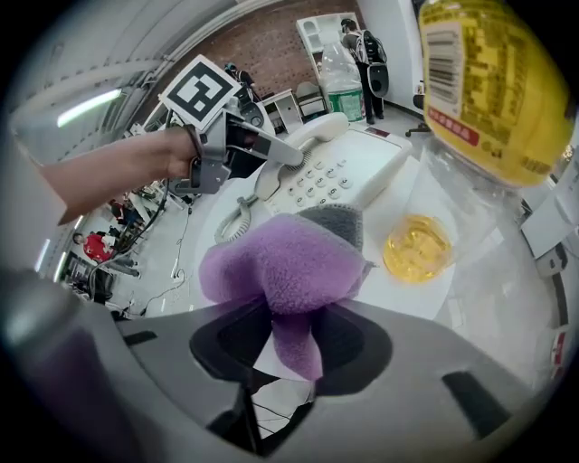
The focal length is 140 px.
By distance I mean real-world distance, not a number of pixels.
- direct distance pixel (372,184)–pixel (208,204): 2.4 m
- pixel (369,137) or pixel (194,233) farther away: pixel (194,233)
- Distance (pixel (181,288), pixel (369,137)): 1.8 m
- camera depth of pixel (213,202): 2.0 m
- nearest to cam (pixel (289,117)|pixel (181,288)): pixel (181,288)
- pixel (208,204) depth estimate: 2.0 m
